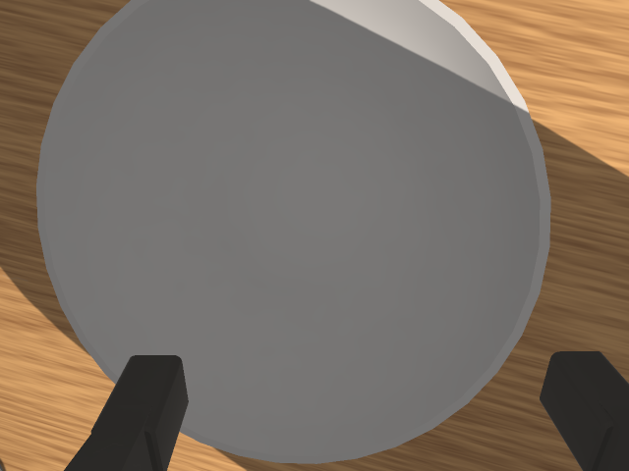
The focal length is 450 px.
- the bowl located at (297, 215) distance from lens (metres): 0.182
- pixel (572, 11) depth (metres): 0.157
- viewer distance to pixel (199, 161) (metres): 0.182
- foreground pick, pixel (437, 360) vs pixel (25, 246): pixel (437, 360)
- depth at pixel (45, 58) (metres): 0.187
